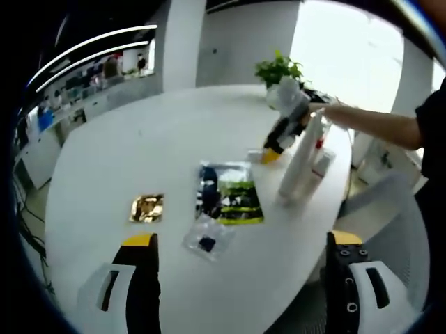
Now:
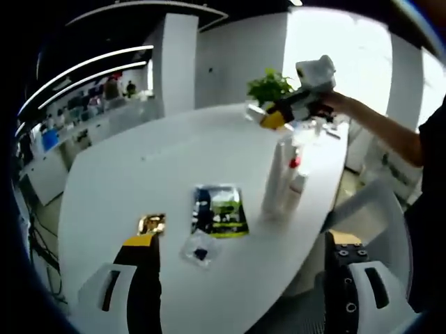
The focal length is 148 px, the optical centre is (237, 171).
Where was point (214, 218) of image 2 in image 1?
[223, 201]
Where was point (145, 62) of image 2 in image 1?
[148, 42]
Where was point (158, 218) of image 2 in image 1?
[155, 199]
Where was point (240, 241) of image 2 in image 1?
[253, 229]
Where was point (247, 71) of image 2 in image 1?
[253, 54]
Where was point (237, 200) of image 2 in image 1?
[248, 181]
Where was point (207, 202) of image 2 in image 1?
[213, 182]
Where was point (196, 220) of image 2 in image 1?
[201, 202]
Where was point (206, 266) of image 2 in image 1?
[214, 259]
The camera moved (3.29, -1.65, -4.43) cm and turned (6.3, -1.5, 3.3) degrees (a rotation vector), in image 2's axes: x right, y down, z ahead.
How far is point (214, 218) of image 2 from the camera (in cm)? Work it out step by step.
Same point in image 1: (223, 201)
Lens distortion: small
With the camera's turn undone = (223, 201) rotated by (-6.3, 1.5, -3.3) degrees = (229, 219)
Parallax in x = 229 - 214 = 15 px
Pixels from centre = 229 - 237 = -8 px
Depth = (focal length × move right - pixels from centre × move ahead) / parallax = (148 × 3.29 - (-8) × (-4.43)) / 15 = (486.92 - 35.44) / 15 = 451.48 / 15 = 30.1 cm
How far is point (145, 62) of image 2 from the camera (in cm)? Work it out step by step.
Same point in image 1: (148, 42)
Lens distortion: too large to triangulate
Depth ≈ 316.2 cm
